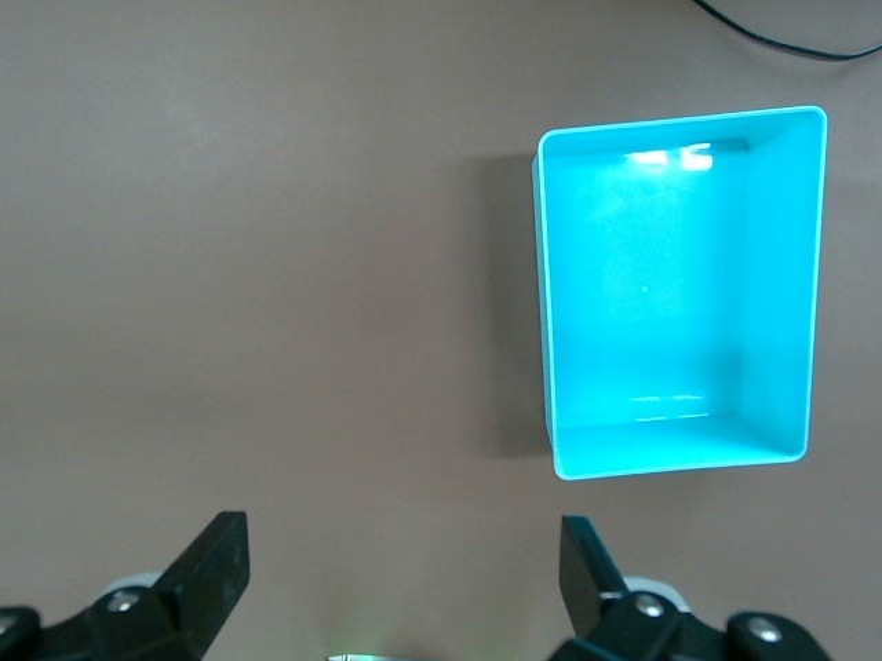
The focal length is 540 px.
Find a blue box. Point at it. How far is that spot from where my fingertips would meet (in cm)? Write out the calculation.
Where the fingertips would meet: at (409, 526), depth ≈ 16.4 cm
Blue box: at (678, 226), depth ≈ 55.8 cm
Forward = object depth − fingertip depth = 55.8 − 16.4 = 39.4 cm
Right of the fingertips ≈ 25.7 cm
Down from the fingertips ≈ -17.1 cm
Total distance = √(forward² + right² + down²) = √(39.4² + 25.7² + (-17.1)²) = 50.1 cm
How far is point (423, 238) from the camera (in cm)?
56.3
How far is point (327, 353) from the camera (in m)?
0.590
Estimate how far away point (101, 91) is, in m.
0.535
